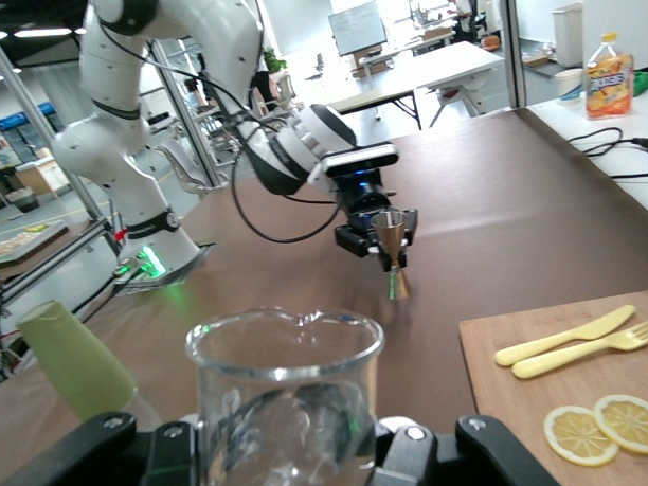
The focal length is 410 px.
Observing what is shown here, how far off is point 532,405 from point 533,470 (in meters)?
0.371

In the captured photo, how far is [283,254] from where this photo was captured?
0.936 meters

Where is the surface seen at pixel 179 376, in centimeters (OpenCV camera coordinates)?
(-23.3, 21.5, 65.9)

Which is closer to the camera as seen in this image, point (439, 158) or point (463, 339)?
point (463, 339)

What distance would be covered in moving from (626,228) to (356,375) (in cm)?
69.4

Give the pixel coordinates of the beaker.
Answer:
(283,400)

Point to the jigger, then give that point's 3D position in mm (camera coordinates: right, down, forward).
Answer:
(390, 233), at (85, -12, 527)

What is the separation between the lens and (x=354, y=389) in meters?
0.115

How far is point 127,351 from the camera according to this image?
2.555 feet

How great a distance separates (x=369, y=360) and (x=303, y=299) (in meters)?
0.635

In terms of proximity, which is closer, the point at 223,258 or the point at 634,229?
the point at 634,229

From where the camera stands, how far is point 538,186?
0.835 meters

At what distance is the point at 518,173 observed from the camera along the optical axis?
36.22 inches

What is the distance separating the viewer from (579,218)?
0.691m

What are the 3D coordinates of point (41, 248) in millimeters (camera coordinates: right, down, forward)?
(-1173, 22, 1708)

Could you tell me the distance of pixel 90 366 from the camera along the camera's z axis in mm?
477

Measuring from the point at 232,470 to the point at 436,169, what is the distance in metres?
1.086

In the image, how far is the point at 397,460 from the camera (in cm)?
9.9

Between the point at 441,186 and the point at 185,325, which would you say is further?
the point at 441,186
